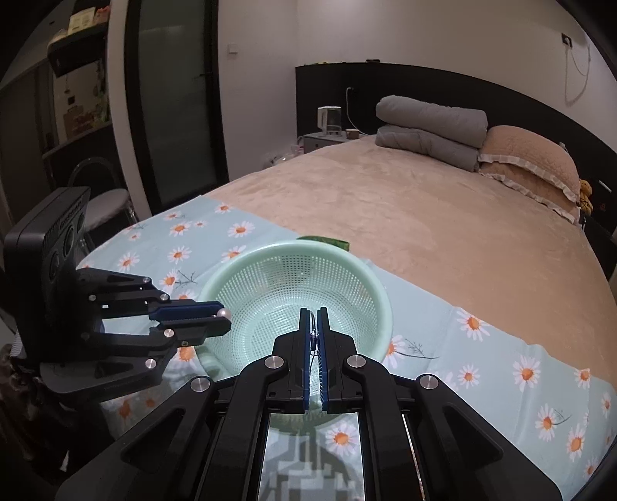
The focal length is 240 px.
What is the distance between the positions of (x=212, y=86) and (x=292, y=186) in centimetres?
133.8

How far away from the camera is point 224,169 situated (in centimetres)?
171.6

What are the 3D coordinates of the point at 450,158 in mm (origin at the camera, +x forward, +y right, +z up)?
(997, 750, 514)

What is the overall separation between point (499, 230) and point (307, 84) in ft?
6.622

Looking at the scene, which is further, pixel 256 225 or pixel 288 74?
pixel 288 74

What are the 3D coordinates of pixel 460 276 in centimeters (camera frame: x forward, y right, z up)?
(36.7, 28.0, -3.7)

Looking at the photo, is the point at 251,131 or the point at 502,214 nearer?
the point at 502,214

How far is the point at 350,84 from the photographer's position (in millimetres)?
1506

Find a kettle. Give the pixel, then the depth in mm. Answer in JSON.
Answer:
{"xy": [329, 119], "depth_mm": 1527}

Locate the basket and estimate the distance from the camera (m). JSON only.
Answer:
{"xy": [359, 270], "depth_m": 0.274}

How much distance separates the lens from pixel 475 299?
32.4 cm

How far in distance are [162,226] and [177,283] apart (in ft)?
0.786

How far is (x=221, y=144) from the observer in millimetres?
1593

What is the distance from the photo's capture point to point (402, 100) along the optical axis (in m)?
1.037

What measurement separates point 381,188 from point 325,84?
5.249 ft

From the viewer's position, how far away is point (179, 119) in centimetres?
126.2

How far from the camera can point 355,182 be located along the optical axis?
0.709 meters

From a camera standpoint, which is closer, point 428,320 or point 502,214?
point 428,320

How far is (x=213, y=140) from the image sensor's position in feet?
5.065
